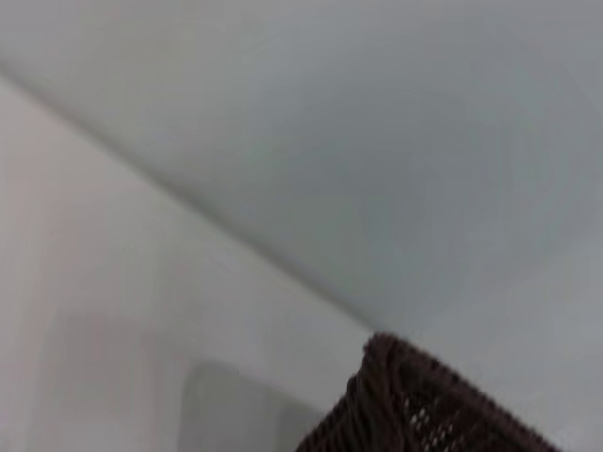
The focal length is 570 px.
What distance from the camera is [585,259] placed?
0.474 m

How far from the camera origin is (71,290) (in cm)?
29.3

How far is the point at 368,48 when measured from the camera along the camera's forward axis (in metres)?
0.320

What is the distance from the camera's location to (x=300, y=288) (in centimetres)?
47.4

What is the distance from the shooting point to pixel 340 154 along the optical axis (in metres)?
0.387

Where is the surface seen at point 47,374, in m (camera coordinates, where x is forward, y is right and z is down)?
(0.258, -0.110, 0.065)

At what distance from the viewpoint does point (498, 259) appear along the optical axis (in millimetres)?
473

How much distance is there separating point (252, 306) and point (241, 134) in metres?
0.123

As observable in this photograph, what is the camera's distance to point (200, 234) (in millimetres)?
408

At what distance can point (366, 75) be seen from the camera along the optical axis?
33.8 cm

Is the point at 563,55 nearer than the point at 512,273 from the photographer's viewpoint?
Yes

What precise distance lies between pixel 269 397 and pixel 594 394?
44.7 cm

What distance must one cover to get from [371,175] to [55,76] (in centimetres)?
21.0

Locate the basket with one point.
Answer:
(424, 409)

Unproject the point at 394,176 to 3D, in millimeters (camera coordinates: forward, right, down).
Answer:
(403, 70, -37)

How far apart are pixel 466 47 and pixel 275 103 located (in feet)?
0.375
